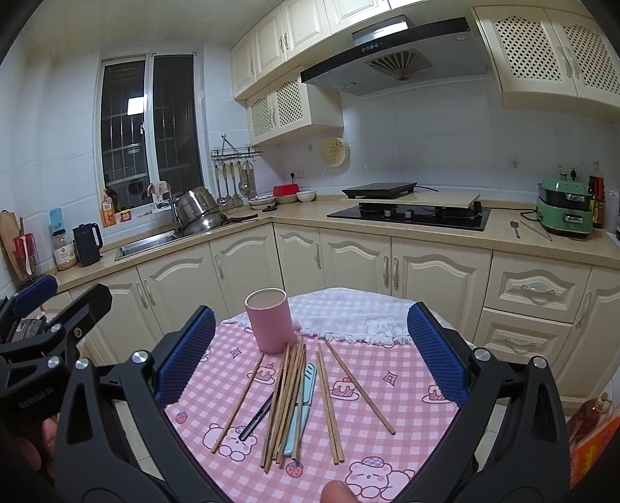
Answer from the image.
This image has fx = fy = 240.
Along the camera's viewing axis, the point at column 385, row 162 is 1415 millimeters out.
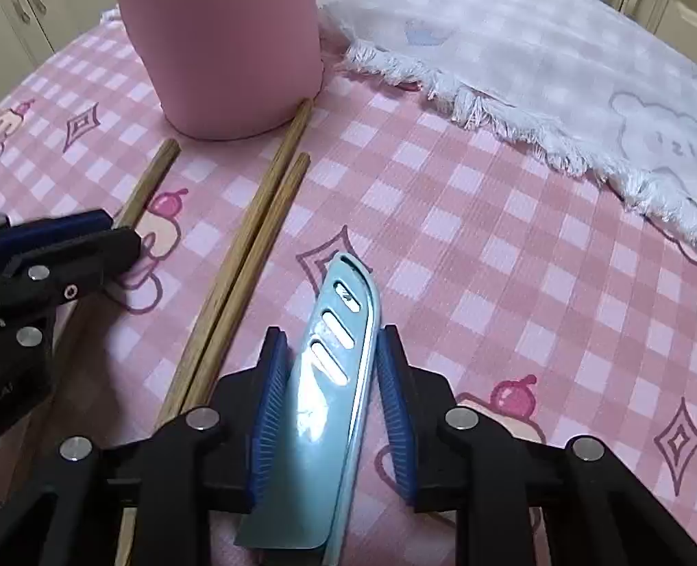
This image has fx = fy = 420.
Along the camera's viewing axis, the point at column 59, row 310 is 136 millimeters out.
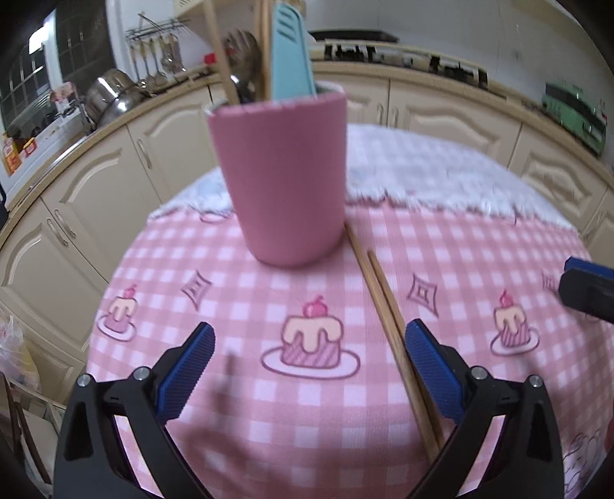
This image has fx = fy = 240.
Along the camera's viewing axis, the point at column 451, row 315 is 130 millimeters out.
